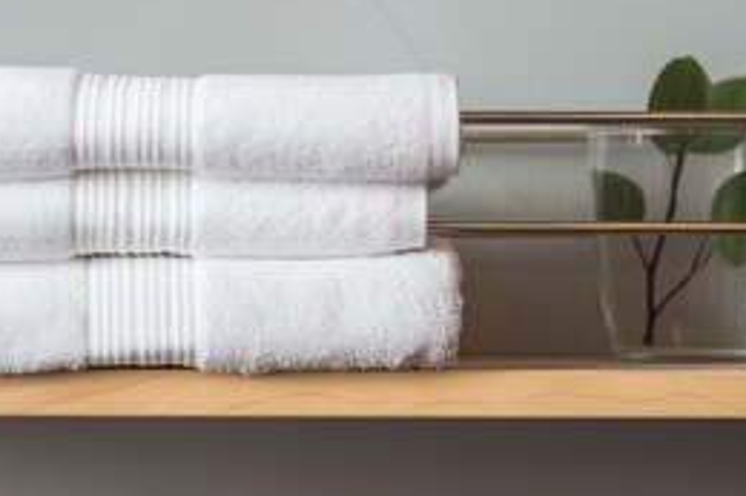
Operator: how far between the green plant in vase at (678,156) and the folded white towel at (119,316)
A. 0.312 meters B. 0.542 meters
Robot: A
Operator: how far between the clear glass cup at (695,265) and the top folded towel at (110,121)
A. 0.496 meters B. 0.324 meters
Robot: B
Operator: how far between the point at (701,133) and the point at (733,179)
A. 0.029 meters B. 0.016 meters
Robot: A
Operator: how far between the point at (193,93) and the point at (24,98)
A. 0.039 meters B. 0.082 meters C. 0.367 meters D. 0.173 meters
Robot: B
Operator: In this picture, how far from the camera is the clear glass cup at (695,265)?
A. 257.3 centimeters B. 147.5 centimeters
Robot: B
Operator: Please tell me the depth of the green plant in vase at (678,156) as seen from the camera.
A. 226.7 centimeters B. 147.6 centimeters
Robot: B
